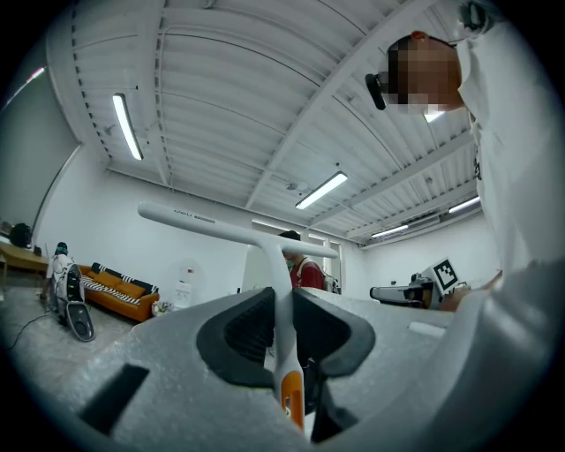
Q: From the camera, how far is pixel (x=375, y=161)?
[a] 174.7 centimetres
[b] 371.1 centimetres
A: a
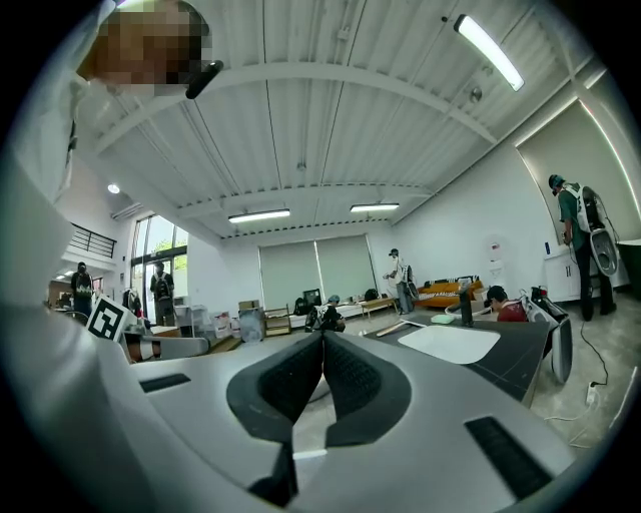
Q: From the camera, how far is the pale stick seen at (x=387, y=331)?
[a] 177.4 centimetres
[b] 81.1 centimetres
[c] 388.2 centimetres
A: b
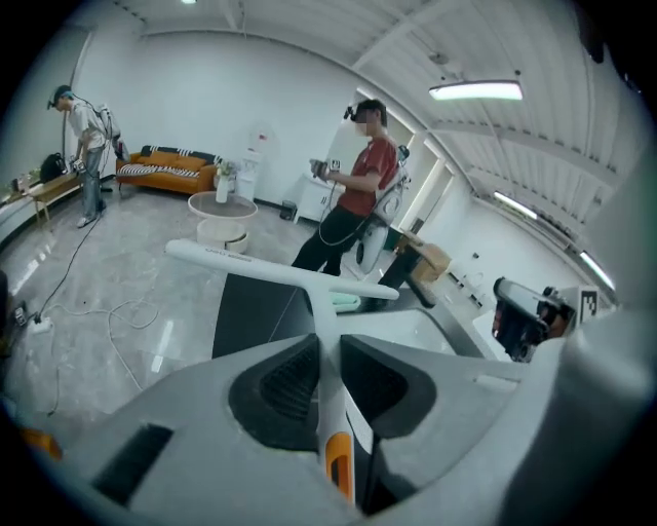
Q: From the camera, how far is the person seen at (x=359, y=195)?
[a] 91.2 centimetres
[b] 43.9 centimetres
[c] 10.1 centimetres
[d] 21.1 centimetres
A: a
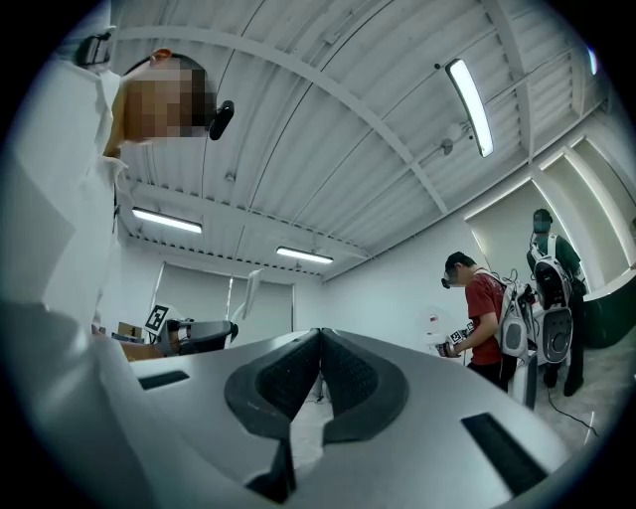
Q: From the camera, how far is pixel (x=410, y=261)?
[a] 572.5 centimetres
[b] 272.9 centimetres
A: b
